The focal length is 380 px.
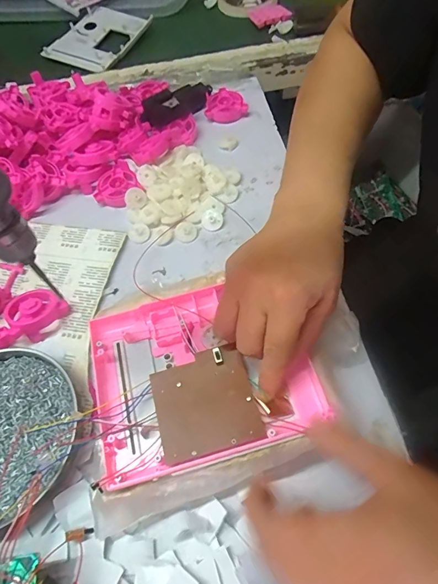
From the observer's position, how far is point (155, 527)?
0.279m

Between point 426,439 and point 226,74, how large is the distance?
504 millimetres

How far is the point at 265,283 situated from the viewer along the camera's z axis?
24.9cm

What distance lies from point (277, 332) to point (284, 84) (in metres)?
0.468

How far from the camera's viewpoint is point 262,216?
414mm

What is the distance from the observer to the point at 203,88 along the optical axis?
0.501 m

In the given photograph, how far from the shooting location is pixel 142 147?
45.3 cm

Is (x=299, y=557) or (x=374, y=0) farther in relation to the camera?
(x=374, y=0)

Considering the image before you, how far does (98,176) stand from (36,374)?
0.238 m

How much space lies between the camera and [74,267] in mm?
395

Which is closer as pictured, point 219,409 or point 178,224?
point 219,409

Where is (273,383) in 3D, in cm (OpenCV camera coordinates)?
(3.9, 6.6, 27.5)

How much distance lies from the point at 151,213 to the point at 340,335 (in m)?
0.233

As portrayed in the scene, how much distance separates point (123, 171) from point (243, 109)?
0.590 ft

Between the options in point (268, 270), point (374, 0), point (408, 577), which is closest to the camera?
point (408, 577)

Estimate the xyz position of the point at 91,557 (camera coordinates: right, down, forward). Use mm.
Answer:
(-89, 186, 267)

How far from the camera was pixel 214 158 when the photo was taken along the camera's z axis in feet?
1.503

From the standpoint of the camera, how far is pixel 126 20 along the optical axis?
2.008 ft

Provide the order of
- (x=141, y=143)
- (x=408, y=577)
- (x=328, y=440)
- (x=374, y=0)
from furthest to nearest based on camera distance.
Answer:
(x=141, y=143)
(x=374, y=0)
(x=328, y=440)
(x=408, y=577)

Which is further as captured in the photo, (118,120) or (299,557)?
(118,120)

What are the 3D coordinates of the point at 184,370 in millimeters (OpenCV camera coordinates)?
(-27, 61, 296)

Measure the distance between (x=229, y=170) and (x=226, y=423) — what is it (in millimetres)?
293

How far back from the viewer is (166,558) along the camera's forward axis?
0.264 meters
